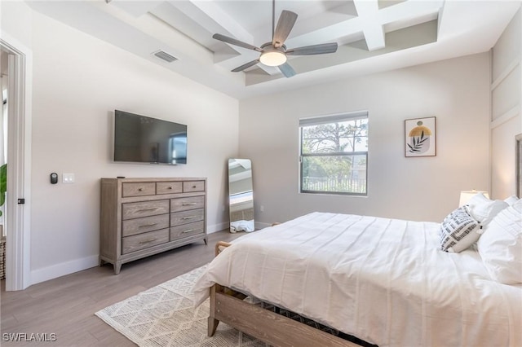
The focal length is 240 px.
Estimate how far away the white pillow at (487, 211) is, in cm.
179.2
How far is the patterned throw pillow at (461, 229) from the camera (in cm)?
157.2
